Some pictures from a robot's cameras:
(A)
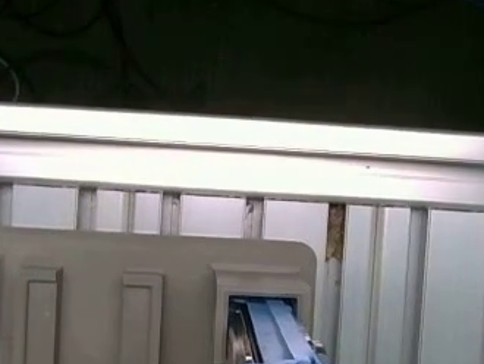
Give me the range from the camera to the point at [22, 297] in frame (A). 0.254 metres
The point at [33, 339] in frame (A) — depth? 0.255 metres
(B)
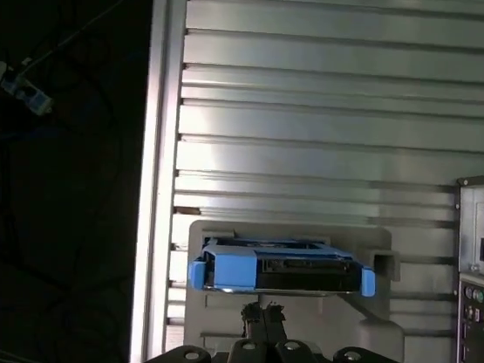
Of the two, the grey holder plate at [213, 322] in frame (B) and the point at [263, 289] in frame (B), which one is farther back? the grey holder plate at [213, 322] in frame (B)
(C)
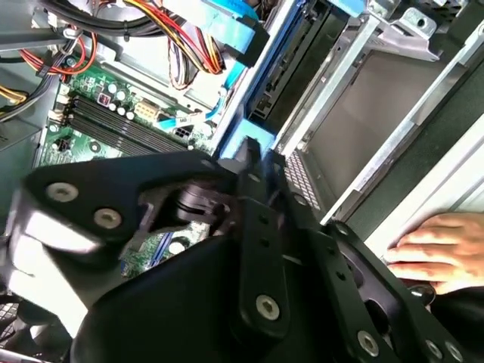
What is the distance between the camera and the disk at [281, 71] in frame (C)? 0.153 metres
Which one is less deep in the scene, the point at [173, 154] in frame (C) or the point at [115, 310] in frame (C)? the point at [115, 310] in frame (C)
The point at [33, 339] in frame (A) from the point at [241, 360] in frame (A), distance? 0.118 metres
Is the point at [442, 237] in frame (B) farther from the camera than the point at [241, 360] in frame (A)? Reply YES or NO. YES
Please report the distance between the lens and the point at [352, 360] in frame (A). 0.280 metres
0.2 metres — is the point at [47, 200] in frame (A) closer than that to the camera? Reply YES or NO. NO
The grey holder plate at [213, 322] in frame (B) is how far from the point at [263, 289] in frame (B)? 0.164 metres
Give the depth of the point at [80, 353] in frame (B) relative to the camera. 1.149 metres
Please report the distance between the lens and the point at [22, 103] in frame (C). 0.281 metres
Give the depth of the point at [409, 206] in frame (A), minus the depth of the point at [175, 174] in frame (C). 0.185 metres
